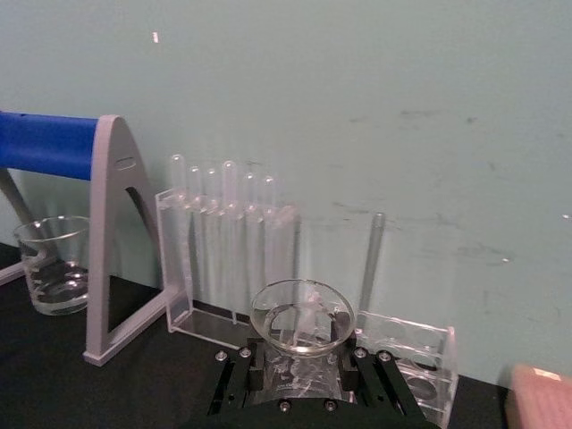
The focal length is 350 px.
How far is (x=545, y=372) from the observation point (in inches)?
13.23

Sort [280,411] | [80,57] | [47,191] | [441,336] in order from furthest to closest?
1. [47,191]
2. [80,57]
3. [441,336]
4. [280,411]

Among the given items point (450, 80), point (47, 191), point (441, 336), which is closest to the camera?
point (450, 80)

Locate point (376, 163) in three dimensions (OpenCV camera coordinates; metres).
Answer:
(0.095, -0.053, 0.362)

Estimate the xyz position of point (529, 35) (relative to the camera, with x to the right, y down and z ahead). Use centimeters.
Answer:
(19.8, -14.5, 28.2)

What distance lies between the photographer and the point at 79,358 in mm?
408

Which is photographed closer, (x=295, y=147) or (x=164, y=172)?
(x=295, y=147)

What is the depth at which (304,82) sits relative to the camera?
0.365 m

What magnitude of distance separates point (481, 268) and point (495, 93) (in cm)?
16.9

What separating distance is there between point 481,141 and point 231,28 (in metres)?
0.278

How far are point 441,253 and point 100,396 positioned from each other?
38.4 centimetres

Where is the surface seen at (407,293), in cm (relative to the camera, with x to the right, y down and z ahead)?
(13.8, 8.9, 39.4)

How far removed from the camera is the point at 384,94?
338 mm

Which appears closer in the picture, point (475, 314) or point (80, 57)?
point (475, 314)

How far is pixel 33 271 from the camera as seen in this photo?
0.457 meters

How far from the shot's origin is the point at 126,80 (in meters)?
0.454

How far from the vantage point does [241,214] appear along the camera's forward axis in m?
0.380

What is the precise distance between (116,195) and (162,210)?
0.051 meters

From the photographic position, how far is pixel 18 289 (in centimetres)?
53.6

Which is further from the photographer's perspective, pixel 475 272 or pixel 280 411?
pixel 475 272

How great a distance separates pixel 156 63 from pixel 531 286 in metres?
0.480

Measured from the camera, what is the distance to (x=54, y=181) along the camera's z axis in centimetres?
58.1

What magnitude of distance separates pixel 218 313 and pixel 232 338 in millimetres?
58
